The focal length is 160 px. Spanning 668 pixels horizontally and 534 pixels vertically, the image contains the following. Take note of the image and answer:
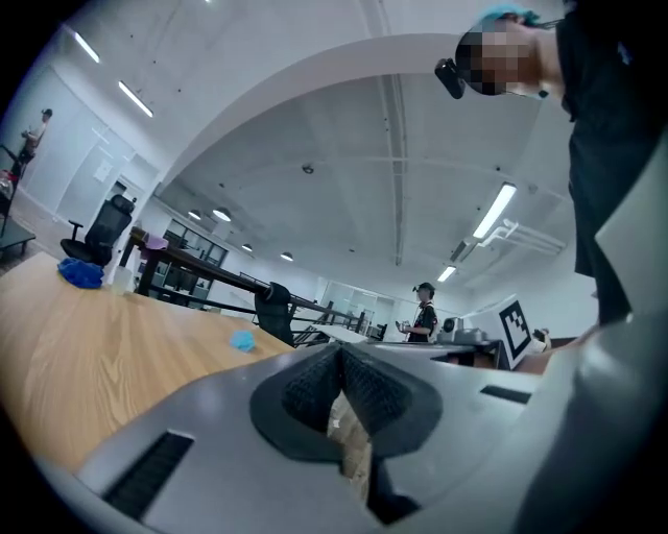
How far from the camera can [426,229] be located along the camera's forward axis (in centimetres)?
356.0

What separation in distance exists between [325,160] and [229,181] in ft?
11.49

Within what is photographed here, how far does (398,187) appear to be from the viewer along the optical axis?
8.804 ft

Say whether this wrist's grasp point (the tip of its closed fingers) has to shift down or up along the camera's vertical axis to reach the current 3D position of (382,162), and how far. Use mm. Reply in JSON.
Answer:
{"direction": "up", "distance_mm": 1826}

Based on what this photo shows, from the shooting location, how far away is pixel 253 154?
3040mm

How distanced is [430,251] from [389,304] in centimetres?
278.3

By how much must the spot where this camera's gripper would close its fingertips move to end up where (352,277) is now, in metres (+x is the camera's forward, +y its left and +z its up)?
(6.034, -0.600, -0.492)

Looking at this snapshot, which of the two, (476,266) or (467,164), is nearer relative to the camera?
(467,164)

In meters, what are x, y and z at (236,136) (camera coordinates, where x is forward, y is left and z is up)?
(2.568, 2.237, 2.862)

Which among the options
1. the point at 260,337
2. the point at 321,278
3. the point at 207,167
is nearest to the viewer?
the point at 260,337

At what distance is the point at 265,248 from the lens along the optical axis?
696.7 centimetres

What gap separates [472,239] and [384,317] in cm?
461.6

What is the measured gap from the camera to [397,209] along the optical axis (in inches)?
127.61

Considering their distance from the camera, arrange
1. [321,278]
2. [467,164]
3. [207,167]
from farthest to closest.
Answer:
[321,278], [207,167], [467,164]

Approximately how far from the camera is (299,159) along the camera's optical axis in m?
2.92

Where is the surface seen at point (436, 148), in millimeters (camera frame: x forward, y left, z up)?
(1767, -1464, 1698)

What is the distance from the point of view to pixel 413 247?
14.850 feet

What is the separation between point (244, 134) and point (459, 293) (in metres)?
8.07

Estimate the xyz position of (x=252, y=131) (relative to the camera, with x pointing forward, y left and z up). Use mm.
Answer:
(2437, 1745, 2732)

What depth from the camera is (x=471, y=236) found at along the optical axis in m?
2.28

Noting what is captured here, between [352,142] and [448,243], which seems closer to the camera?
[352,142]

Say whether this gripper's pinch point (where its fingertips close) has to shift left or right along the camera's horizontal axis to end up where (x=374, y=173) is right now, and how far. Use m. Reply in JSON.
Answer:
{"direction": "right", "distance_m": 0.694}

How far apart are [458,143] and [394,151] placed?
980mm

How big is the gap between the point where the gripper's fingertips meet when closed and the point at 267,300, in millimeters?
1222

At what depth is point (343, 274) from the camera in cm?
622.3

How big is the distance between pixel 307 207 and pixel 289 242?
2956 mm

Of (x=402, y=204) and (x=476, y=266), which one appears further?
(x=476, y=266)
